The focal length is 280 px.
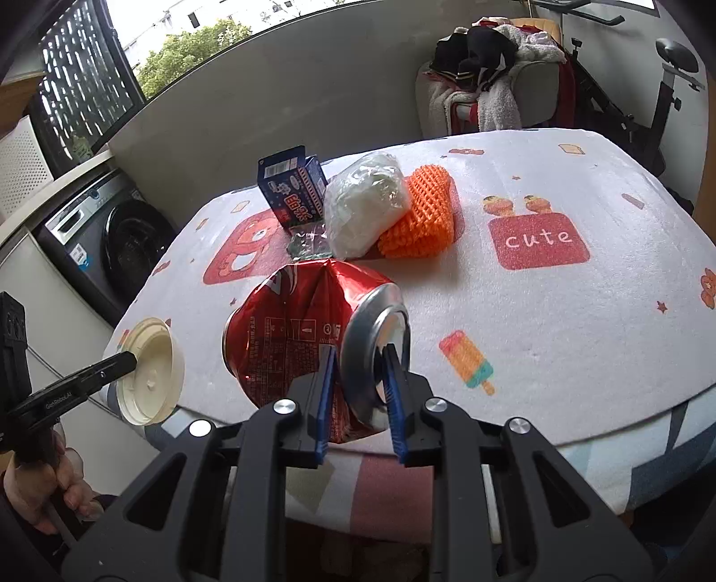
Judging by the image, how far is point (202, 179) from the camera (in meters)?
1.031

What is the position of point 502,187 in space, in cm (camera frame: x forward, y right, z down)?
(28.9, 17.7, -12.2)

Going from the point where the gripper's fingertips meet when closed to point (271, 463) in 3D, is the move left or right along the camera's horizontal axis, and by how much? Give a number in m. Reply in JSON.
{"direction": "left", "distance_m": 0.022}

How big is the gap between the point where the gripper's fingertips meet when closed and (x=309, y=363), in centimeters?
2.8

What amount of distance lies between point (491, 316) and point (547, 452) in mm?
147

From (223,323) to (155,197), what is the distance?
1.149 meters

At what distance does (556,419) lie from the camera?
119 mm

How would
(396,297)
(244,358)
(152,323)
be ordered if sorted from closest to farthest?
(396,297)
(244,358)
(152,323)

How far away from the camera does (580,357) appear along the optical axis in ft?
0.446

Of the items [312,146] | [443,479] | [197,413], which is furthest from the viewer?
[312,146]

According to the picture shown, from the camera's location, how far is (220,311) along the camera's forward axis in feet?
1.005

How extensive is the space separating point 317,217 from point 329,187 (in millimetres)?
97

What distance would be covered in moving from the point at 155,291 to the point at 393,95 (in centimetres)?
119.0

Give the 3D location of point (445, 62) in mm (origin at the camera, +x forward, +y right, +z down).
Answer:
(777, 346, -886)

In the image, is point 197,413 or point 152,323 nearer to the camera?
point 152,323

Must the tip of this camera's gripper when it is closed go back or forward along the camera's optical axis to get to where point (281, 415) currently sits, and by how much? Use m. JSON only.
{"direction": "back", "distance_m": 0.059}

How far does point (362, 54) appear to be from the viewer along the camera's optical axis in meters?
0.863

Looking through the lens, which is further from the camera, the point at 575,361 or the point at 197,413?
the point at 197,413

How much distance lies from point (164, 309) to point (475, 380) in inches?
17.50

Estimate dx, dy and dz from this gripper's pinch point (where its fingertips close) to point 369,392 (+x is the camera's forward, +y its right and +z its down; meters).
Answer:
(-0.029, 0.003, 0.004)

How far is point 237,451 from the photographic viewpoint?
6.1cm

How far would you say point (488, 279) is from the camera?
21.0 cm

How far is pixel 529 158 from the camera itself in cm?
31.9

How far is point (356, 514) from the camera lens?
0.421 ft

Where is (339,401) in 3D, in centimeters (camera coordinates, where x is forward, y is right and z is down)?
(10.5, -0.7, 4.6)

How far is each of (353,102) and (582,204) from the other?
1095 millimetres

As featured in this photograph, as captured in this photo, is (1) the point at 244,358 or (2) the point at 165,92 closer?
(1) the point at 244,358
